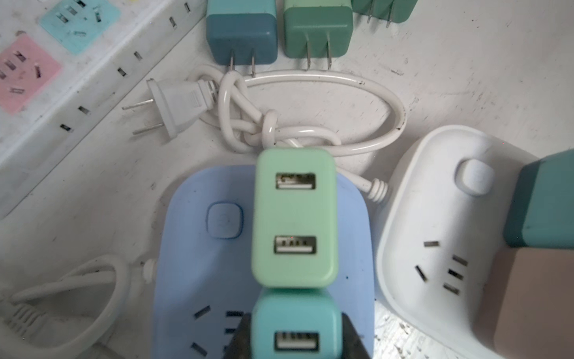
How far from the camera would you say the blue socket block at pixel (196,272) is in inches? -> 5 inches
I'm checking: the spot at pixel (96,264) further than 4 inches from the camera? -> yes
At what distance from the camera does the spot at pixel (109,227) appear in inches? -> 6 inches
I'd like the distance from the camera to the spot at pixel (500,163). Give it in inches. -> 5 inches
the depth at the spot at pixel (59,269) in inches? -> 6 inches
Give me the range from the camera to the spot at pixel (94,26). Give it in inches. -> 6 inches
What distance is the spot at pixel (0,249) from the camera at in inches? -> 6 inches
